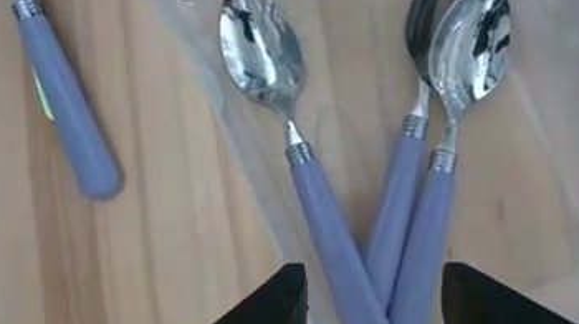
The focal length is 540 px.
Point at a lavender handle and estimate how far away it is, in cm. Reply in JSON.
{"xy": [98, 176], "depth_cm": 23.9}
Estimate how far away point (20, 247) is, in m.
0.243
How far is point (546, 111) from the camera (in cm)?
24.8
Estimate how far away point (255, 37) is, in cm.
22.6
